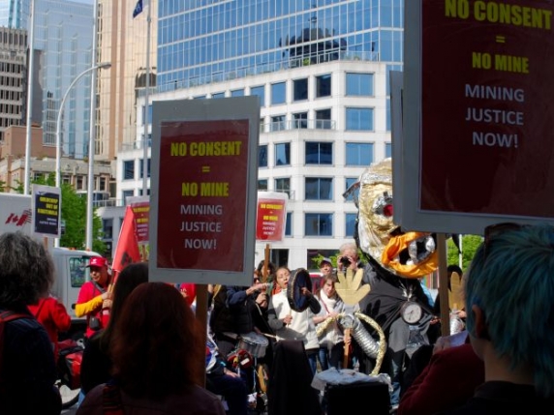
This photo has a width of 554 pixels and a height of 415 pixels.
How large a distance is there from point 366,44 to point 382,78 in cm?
317

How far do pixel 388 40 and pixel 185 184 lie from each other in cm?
6613

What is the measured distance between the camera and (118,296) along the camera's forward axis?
4816 mm

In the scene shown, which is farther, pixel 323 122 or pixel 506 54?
pixel 323 122

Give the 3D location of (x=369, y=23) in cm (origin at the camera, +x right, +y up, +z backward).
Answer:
(637, 1268, -7094)

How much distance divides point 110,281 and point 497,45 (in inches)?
297

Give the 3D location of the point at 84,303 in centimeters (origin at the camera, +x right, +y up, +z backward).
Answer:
(-195, -97, -1045)

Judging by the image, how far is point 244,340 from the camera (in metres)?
12.2

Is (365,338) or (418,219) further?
(365,338)

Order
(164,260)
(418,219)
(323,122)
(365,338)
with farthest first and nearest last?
(323,122) > (365,338) > (164,260) > (418,219)

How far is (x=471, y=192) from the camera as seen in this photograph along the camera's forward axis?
435 cm

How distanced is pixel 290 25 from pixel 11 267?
7264cm

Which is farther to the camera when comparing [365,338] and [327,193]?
[327,193]

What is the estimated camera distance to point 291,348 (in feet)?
30.1

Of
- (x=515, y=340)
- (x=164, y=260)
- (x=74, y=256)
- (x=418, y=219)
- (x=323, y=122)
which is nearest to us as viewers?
(x=515, y=340)

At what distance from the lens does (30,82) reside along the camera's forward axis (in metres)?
43.2

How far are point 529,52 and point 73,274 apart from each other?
737 inches

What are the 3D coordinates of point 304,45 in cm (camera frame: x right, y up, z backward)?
(199, 1164, -7417)

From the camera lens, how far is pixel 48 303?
8659 mm

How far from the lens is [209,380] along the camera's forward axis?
7.81 meters

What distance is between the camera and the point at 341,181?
7046cm

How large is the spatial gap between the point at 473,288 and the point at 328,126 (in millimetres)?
68320

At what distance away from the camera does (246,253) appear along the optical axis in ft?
18.4
